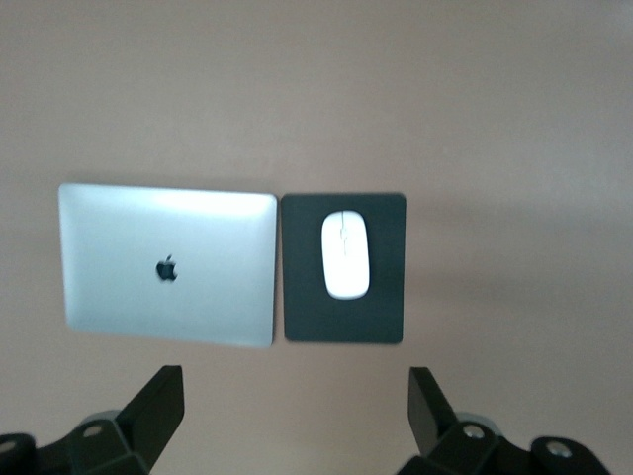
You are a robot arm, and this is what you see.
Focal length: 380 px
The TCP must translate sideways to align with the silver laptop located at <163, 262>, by 21 centimeters to the left.
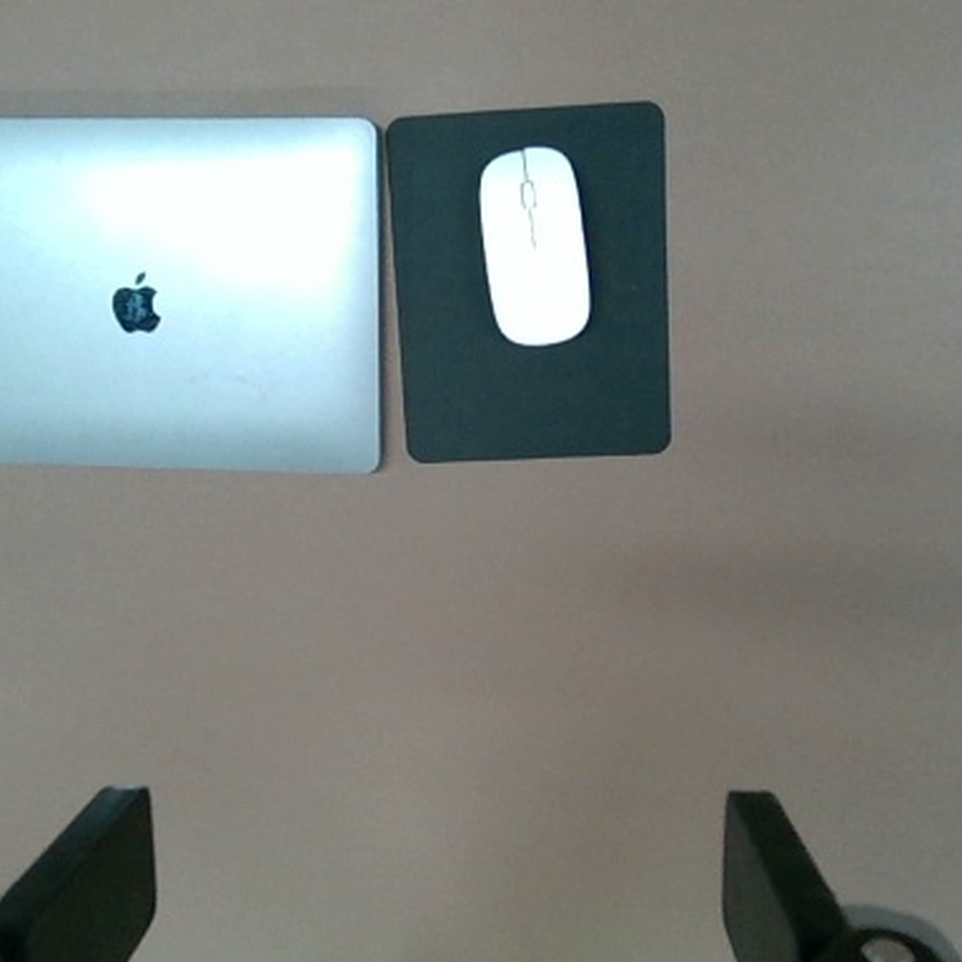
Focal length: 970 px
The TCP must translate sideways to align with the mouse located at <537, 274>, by 3 centimeters to the right.
